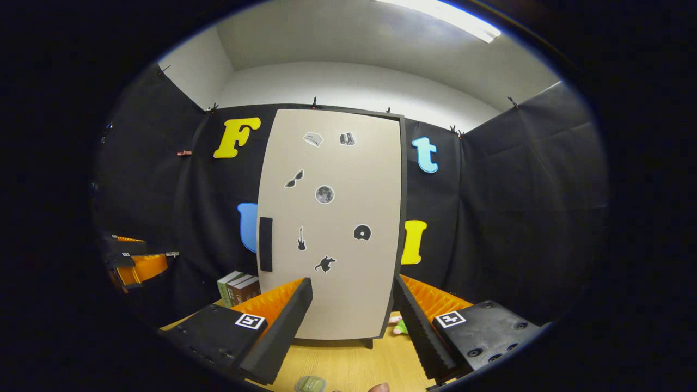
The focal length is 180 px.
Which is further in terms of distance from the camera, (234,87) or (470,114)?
(470,114)

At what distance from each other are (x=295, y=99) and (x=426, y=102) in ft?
3.469

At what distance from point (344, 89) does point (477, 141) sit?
979mm

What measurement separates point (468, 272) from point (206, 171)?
1.542 metres

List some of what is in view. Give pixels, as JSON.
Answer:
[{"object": "black vertical handle", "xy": [266, 244]}]

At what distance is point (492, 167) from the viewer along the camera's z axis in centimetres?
69.3

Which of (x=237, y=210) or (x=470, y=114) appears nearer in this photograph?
(x=237, y=210)

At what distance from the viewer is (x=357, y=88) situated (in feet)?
3.483

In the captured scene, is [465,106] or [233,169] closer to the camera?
[233,169]

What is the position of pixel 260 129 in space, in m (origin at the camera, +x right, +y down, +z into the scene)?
(-0.462, -0.413, 0.752)

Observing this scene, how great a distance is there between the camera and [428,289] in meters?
0.103

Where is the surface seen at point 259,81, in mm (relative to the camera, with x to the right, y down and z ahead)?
(-606, -903, 799)

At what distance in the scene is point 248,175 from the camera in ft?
2.370

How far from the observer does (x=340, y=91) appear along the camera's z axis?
1010 millimetres

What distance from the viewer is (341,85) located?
1.017 m

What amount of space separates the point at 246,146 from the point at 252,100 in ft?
1.323

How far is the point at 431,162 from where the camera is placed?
0.891 meters

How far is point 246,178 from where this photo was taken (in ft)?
2.360
